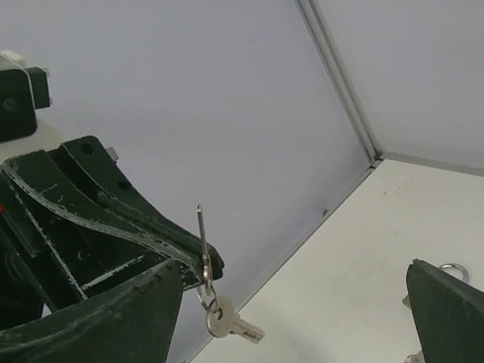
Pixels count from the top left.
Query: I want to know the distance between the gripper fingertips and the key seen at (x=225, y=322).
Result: Close to 5.6 cm.
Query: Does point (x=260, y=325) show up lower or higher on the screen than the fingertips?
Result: Point (x=260, y=325) is lower in the shot.
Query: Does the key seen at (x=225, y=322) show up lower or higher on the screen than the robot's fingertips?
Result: In the picture, the key seen at (x=225, y=322) appears lower than the robot's fingertips.
